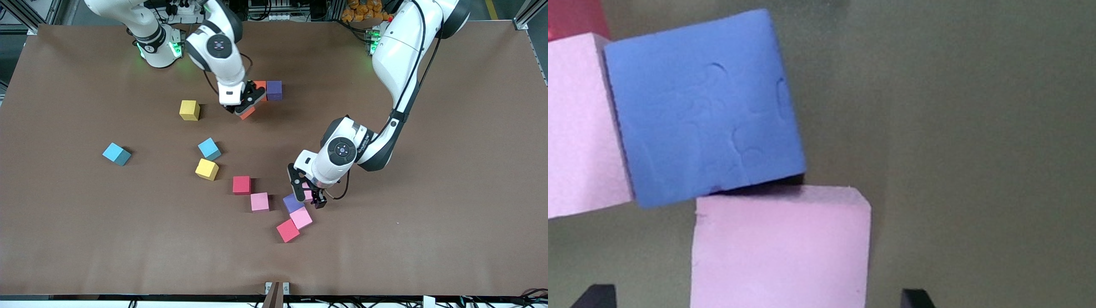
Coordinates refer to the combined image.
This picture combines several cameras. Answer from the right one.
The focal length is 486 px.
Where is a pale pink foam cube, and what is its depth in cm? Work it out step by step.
Pixel: (780, 286)
Endpoints: (693, 278), (867, 289)
Apparent size = √((867 - 693)² + (289 - 278)²) = 174 px
True size ≈ 6.0 cm
Distance = focal length · true size / apparent size = 486 · 6.0 / 174 = 16.8 cm
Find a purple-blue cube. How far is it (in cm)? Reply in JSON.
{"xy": [705, 125], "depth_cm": 16.8}
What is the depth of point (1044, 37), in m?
0.22
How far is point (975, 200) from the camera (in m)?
0.22
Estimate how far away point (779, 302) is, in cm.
16.6
